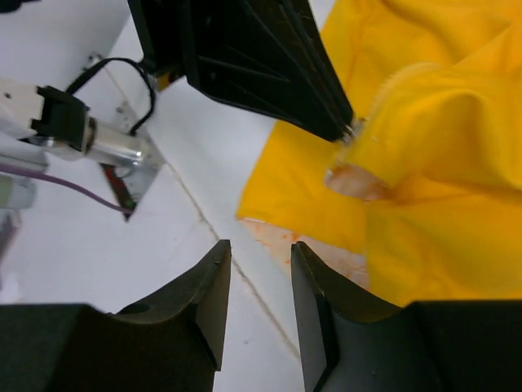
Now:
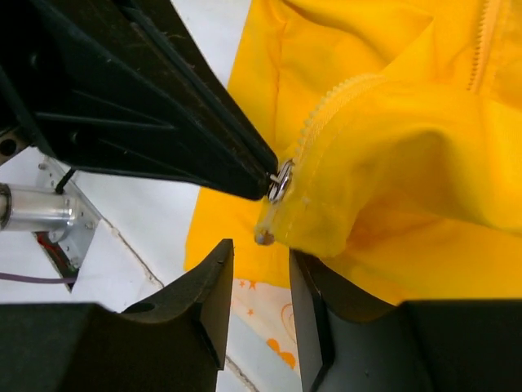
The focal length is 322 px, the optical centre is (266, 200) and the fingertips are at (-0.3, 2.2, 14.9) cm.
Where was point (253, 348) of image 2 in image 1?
[284, 292]
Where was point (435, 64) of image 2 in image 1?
[503, 66]
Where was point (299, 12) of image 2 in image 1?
[385, 5]
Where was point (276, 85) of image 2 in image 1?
[351, 67]
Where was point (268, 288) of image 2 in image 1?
[310, 242]
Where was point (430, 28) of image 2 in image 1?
[504, 34]
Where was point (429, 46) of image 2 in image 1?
[499, 50]
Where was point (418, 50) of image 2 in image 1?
[488, 51]
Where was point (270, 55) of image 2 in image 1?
[350, 40]
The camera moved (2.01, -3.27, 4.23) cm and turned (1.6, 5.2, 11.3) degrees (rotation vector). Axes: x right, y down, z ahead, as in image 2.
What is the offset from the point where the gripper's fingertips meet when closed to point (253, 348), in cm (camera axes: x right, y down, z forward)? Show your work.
Match in image 1: (284, 292)
Lens distortion: small
Without the rotation = (284, 292) rotated by (-1.6, -5.2, -11.3) degrees = (274, 299)
Parallax in y = 299 - 348 = -49 px
Pixels from centre = 299 - 200 = 99 px
Depth = (focal length · move down - pixels from centre · move ahead) / parallax = (322 · (-3.27) - 99 · 4.23) / (-49) = (-1052.94 - 418.77) / (-49) = -1471.71 / (-49) = 30.0 cm
Right of the camera = (x - centre x) · depth / focal length = (253 - 266) · 30.0 / 322 = -1.2 cm
Down from the camera = (y - centre y) · depth / focal length = (348 - 200) · 30.0 / 322 = 13.8 cm
From the fingertips = (right, down, depth) - fingertips = (-1.2, 13.8, 30.0) - (-0.3, 2.2, 14.9) = (-0.9, 11.6, 15.1) cm
Is that point where the fingertips would close? no
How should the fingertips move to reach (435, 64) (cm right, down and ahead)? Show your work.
Match in image 1: (503, 66)
Lens distortion: small
Without the rotation = (503, 66) rotated by (-1.6, -5.2, -11.3) degrees = (431, 45)
Parallax in y = 45 - 64 = -19 px
Pixels from centre = 45 - 200 = -155 px
Depth = (focal length · move down - pixels from centre · move ahead) / parallax = (322 · (-3.27) - (-155) · 4.23) / (-19) = (-1052.94 - (-655.65)) / (-19) = -397.29 / (-19) = 20.9 cm
Right of the camera ≈ 11.1 cm
Down from the camera ≈ -9.0 cm
From the fingertips = (right, down, depth) - fingertips = (11.1, -9.0, 20.9) - (-0.3, 2.2, 14.9) = (11.4, -11.2, 6.0) cm
Is that point where the fingertips would close? no
